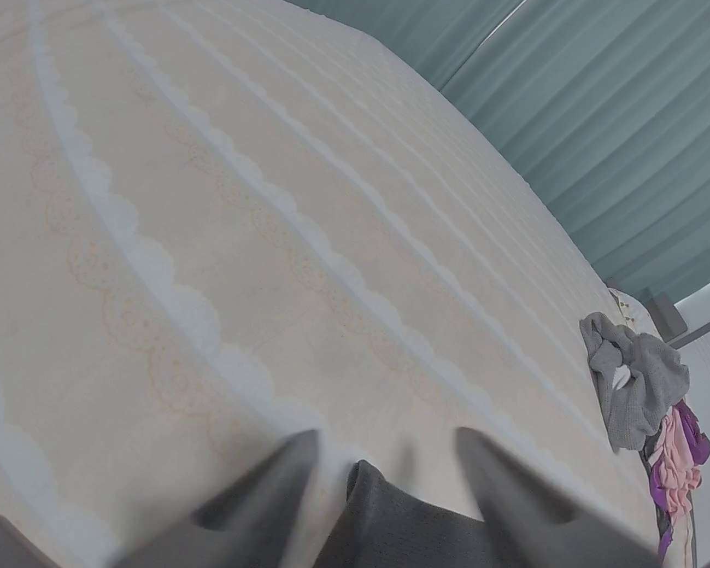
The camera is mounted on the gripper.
Estimate how far from the lens pixel x=486, y=235 is. (in m) A rough figure will do. Answer: 0.31 m.
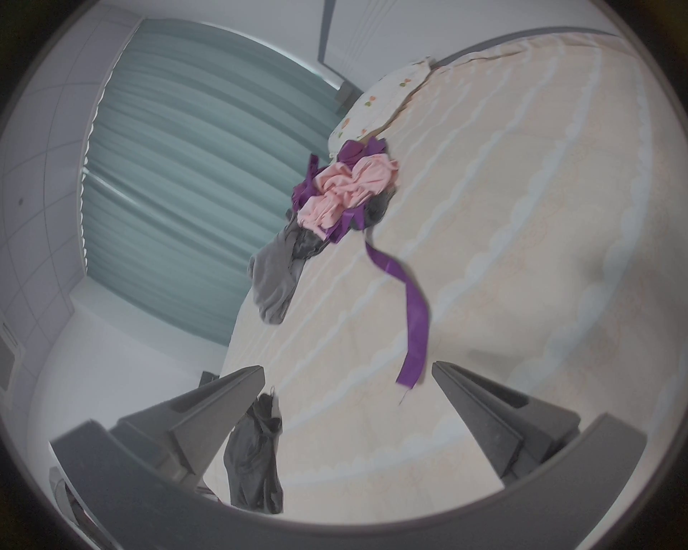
Estimate how far from the lens pixel x=507, y=350 is. (in m) A rough figure will do. Answer: 0.08 m.
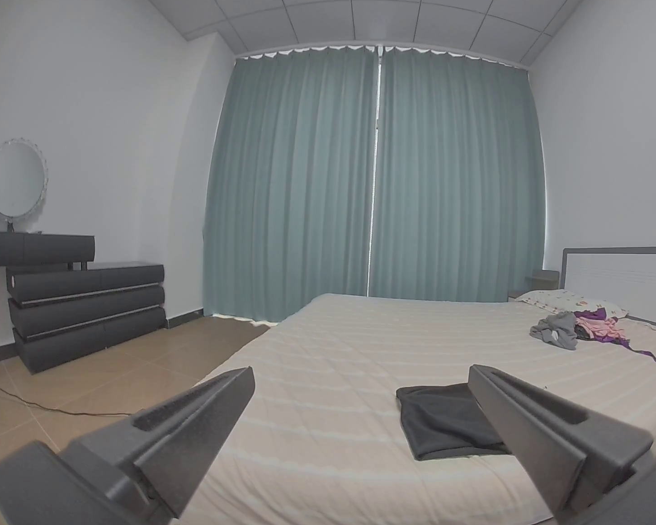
Estimate how far from the lens pixel x=573, y=264 is. (in m) A rough figure will do. Answer: 1.24 m.
